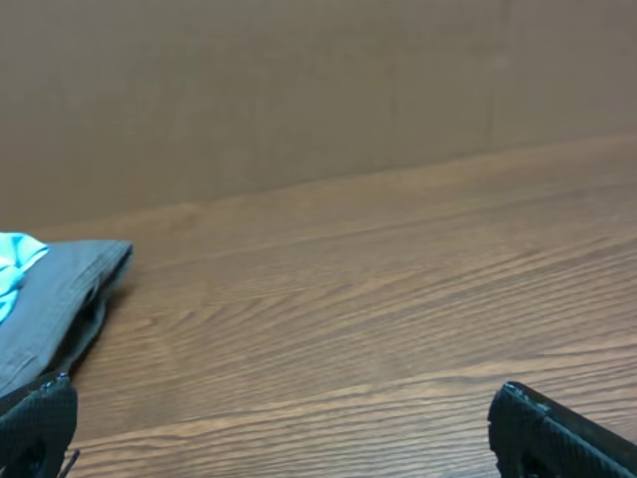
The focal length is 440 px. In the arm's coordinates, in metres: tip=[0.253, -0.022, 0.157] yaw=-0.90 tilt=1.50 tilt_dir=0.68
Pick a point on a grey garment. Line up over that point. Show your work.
Grey garment: at (41, 338)
Spot straight below the gripper: below the picture
Offset right in the picture ≈ -0.183 m
Offset up in the picture ≈ 0.159 m
Picture right, in the arm's axes = (cos(yaw), sin(yaw)) = (cos(-0.90), sin(-0.90)) = (0.622, -0.783)
Picture up, in the arm's axes = (-sin(yaw), cos(yaw)) = (0.783, 0.622)
Move = offset right × picture right + offset up × picture up = -0.183 × (0.622, -0.783) + 0.159 × (0.783, 0.622) = (0.011, 0.242) m
Goal = tip + move = (0.253, -0.022) + (0.011, 0.242) = (0.264, 0.220) m
Length of the move = √(0.011² + 0.242²) = 0.242 m
Lined up before the move (within 0.02 m)? 0.242 ≥ 0.02, so no
